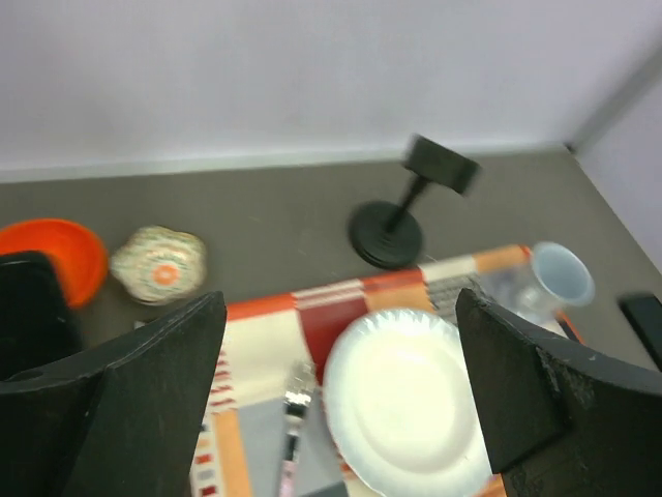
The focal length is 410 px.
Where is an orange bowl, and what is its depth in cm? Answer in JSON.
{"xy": [64, 249], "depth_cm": 42.3}
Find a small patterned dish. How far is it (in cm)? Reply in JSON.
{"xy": [157, 264], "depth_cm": 45.0}
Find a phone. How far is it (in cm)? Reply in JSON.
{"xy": [29, 309], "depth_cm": 27.2}
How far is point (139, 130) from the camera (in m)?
0.524
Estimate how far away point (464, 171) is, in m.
0.415
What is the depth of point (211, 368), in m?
0.134
